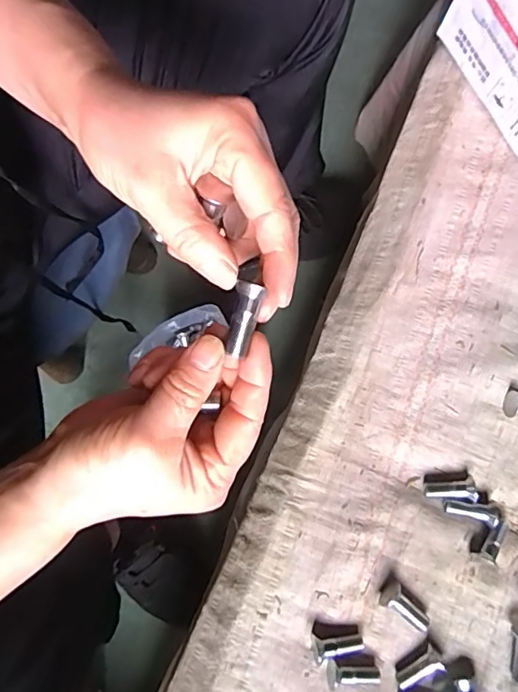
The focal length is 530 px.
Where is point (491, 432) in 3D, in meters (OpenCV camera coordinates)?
(0.174, 0.065, 0.396)

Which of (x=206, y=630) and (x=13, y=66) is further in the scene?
(x=206, y=630)

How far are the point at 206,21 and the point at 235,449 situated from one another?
292 millimetres

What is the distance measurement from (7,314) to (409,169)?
0.36 m

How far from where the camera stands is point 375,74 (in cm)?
76.1

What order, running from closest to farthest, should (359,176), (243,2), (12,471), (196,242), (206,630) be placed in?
1. (196,242)
2. (12,471)
3. (243,2)
4. (206,630)
5. (359,176)

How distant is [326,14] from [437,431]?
0.31 meters

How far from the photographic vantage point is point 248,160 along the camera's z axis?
0.21 metres

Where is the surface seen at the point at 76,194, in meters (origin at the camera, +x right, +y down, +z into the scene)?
(-0.156, -0.129, 0.451)

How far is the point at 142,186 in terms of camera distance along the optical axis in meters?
0.21

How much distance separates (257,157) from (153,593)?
556mm

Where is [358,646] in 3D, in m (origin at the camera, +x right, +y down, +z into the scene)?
(0.069, 0.208, 0.367)

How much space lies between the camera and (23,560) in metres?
0.23

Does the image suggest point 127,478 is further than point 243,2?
No

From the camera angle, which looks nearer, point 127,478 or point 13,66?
point 127,478

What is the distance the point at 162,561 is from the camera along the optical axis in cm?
61.5

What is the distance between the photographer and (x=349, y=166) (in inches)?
29.25

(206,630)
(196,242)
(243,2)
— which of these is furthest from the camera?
(206,630)

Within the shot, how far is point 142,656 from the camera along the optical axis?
0.65 m

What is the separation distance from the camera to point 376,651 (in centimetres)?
37.6

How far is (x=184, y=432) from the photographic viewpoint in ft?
0.77

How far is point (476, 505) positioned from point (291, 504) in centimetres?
13.4

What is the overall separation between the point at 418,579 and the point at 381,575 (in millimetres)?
26
